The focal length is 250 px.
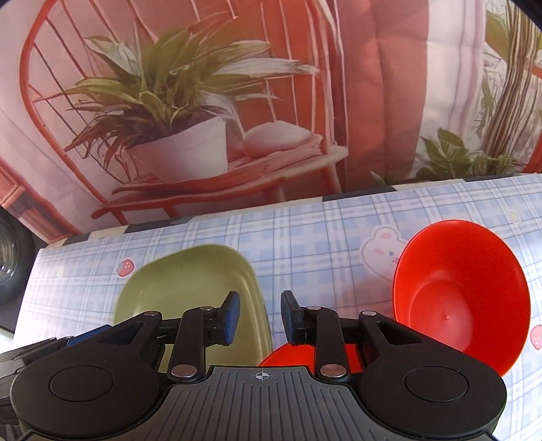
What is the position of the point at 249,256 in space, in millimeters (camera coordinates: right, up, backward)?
(-9, -17, -237)

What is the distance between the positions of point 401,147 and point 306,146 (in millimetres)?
143

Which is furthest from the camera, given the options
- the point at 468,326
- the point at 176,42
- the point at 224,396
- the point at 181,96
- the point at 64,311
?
the point at 64,311

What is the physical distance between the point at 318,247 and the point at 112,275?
9.46 inches

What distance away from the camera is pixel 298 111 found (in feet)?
0.892

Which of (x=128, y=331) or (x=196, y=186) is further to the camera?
(x=196, y=186)

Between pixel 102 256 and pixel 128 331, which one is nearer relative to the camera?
pixel 128 331

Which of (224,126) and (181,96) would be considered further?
(224,126)

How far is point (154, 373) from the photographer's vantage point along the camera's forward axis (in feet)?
0.175

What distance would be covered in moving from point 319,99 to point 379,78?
0.079 m

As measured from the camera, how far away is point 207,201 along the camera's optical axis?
388 millimetres

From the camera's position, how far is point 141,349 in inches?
2.50

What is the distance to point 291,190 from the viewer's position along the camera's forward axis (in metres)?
0.381

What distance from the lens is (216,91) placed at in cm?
24.0

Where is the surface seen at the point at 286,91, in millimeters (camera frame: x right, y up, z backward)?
(30, 160, -247)

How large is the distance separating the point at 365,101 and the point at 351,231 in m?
0.168

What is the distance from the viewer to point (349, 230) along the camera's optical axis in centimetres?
22.2

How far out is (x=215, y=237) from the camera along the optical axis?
26.1 cm

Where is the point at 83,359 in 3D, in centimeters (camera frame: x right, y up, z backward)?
(-4.9, -3.4, -5.2)

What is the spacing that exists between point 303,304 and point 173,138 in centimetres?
24.3

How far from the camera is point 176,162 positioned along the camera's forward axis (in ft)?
1.062

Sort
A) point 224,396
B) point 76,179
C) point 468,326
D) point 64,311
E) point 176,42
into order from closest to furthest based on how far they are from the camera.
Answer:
point 224,396 < point 468,326 < point 176,42 < point 64,311 < point 76,179

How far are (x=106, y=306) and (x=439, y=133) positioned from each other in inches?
19.32
